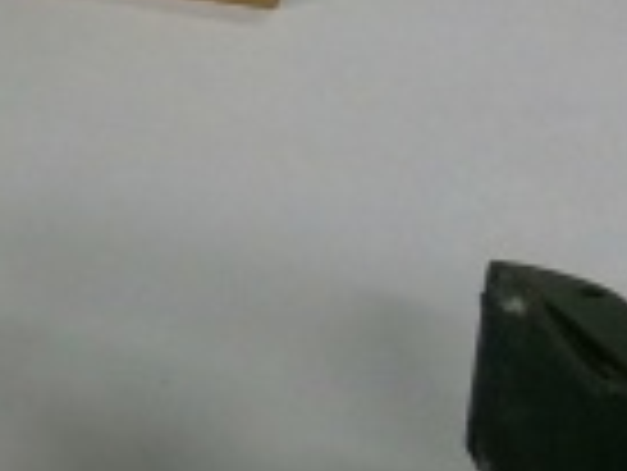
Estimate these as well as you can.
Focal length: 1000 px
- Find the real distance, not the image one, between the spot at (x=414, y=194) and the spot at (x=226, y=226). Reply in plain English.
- About 2.7 centimeters.
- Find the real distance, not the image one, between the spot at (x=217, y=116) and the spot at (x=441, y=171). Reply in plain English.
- About 3.4 centimeters.
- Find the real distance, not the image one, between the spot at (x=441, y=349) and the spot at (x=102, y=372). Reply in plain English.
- About 4.4 centimeters.
